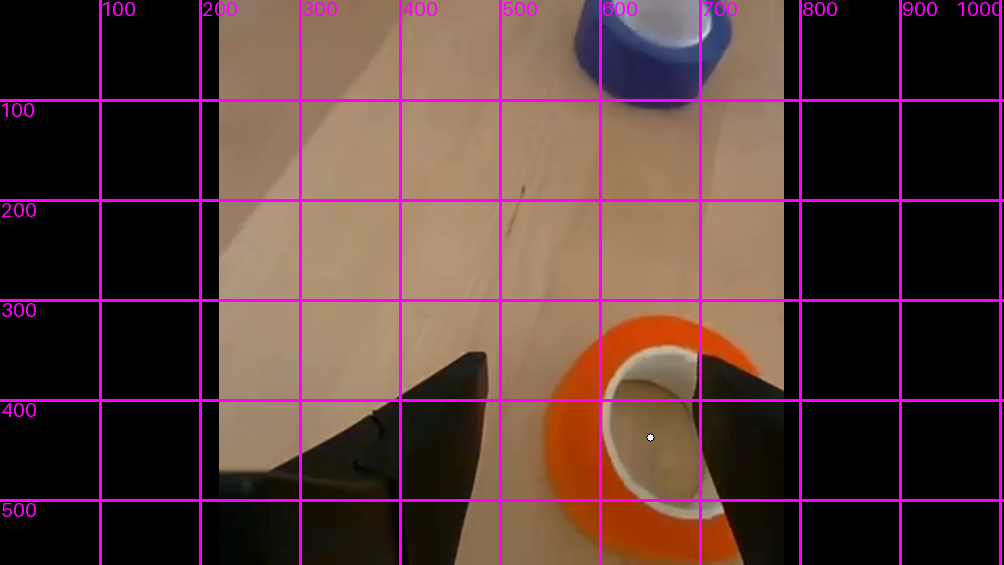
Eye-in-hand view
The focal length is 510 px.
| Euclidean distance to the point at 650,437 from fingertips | 5.3 cm |
